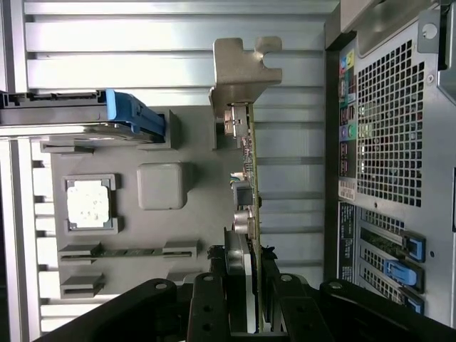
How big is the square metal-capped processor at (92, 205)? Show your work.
Physical size ~ 6.4 cm
Endpoints: (91, 174), (93, 234)
Apparent size = sqrt((93 - 91)**2 + (234 - 174)**2) = 60 px
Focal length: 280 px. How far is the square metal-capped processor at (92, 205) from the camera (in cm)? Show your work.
Distance from the camera = focal length * physical size / apparent size = 280 * 6.4 / 60 = 29.9 cm
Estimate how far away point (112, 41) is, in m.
0.304
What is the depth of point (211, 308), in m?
0.085
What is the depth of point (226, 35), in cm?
30.3
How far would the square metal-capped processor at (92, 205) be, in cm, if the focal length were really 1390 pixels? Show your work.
Distance from the camera = focal length * physical size / apparent size = 1390 * 6.4 / 60 = 148.3 cm
